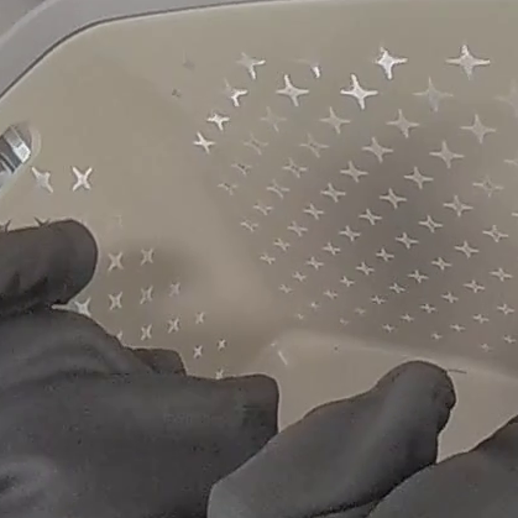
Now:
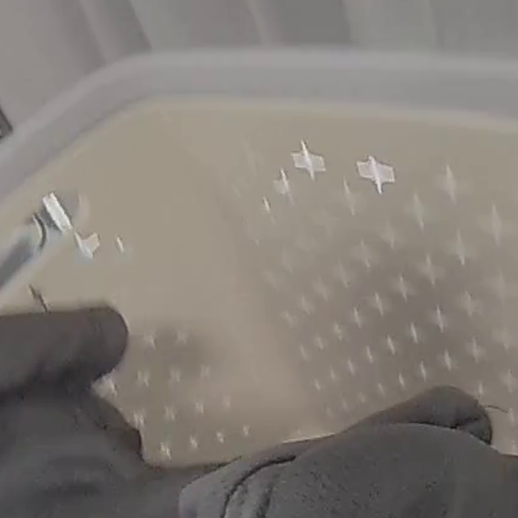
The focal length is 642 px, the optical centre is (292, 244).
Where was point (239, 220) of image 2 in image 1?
[195, 134]
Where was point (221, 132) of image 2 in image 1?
[167, 46]
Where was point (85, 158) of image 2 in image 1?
[36, 89]
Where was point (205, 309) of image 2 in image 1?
[172, 227]
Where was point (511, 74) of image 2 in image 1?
out of view
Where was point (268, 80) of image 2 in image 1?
out of view
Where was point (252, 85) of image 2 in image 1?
out of view
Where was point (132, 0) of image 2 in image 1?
out of view
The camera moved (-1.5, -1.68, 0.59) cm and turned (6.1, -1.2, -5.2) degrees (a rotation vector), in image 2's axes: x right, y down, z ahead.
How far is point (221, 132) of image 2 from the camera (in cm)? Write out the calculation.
Match in image 1: (167, 46)
Lens distortion: too large to triangulate
Depth by eye ≈ 35.2 cm
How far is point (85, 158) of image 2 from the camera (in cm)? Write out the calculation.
Match in image 1: (36, 89)
Lens distortion: too large to triangulate
Depth by eye ≈ 35.3 cm
